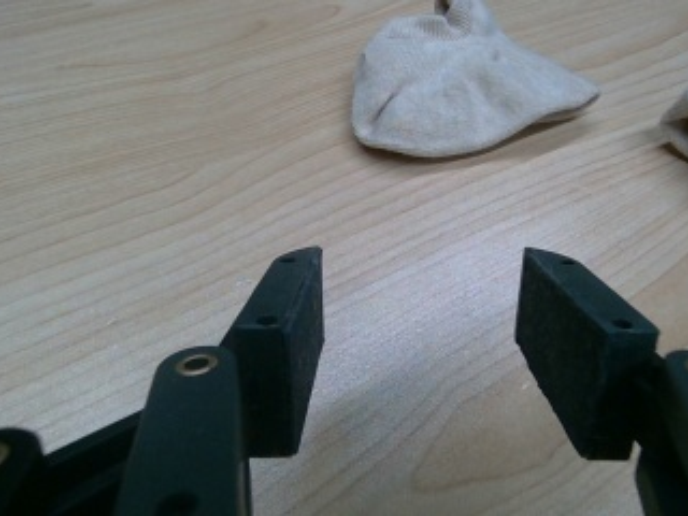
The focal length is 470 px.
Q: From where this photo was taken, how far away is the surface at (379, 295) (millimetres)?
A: It's about 140mm away.
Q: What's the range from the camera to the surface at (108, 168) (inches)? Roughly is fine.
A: Depth: 7in.
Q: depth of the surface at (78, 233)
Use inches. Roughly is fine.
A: It's roughly 6in from the lens.
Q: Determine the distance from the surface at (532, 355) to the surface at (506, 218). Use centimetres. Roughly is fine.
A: About 8cm, straight-line.
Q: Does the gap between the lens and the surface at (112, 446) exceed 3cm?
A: Yes
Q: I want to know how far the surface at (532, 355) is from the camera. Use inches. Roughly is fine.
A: I'd estimate 4in.
